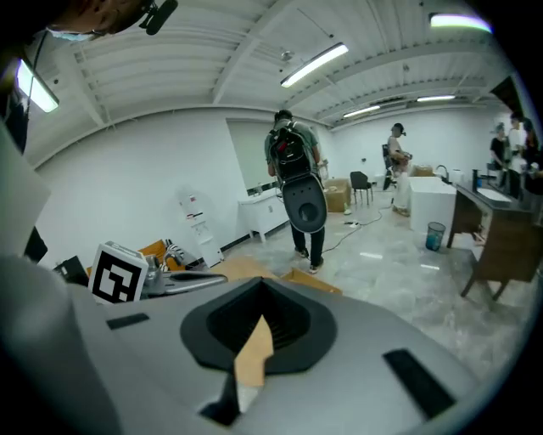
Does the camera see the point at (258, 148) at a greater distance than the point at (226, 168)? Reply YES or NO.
YES.
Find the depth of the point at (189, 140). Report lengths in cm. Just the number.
180
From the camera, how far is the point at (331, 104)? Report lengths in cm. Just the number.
293
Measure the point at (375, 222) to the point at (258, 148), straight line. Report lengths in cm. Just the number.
282
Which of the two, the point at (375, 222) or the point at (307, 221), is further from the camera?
point at (375, 222)
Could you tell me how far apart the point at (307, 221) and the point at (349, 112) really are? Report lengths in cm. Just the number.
465
